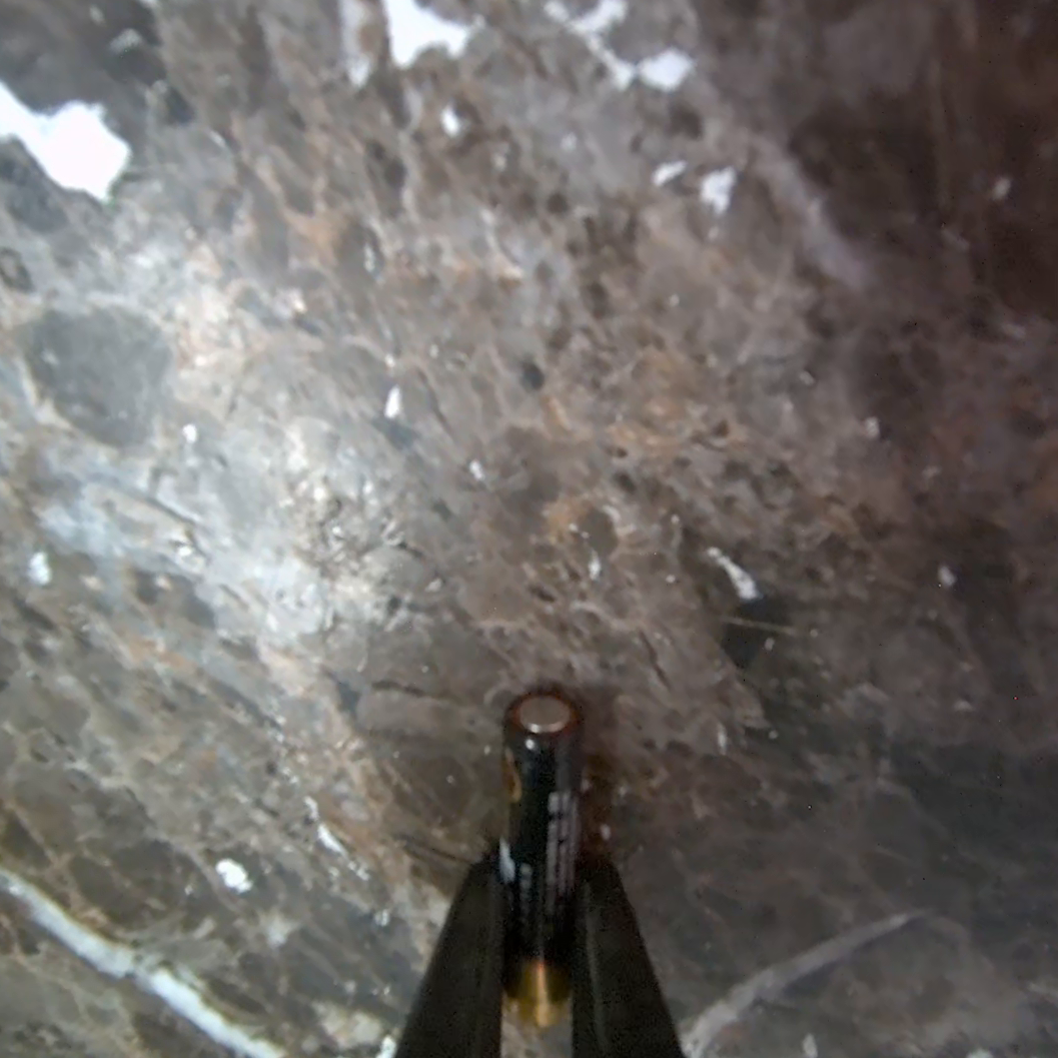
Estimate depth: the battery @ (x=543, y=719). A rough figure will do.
3 in
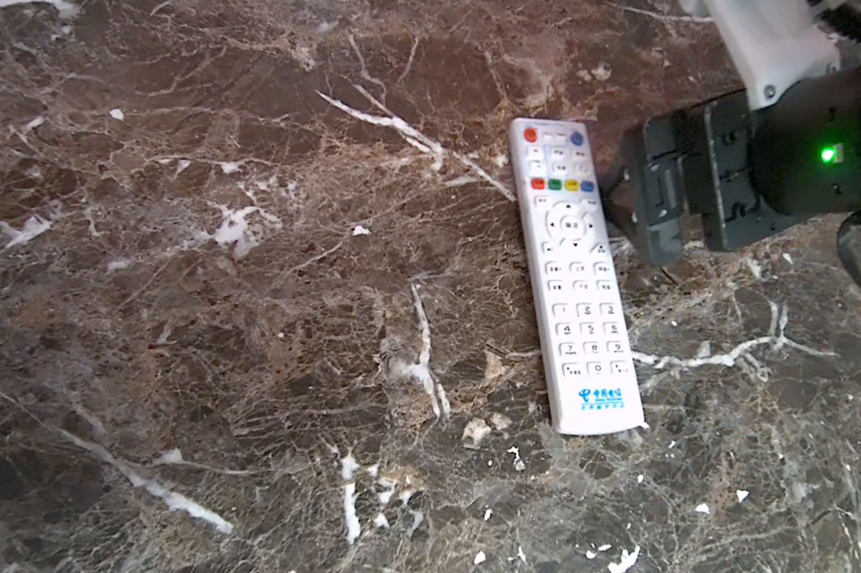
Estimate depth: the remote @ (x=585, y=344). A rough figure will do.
12 in
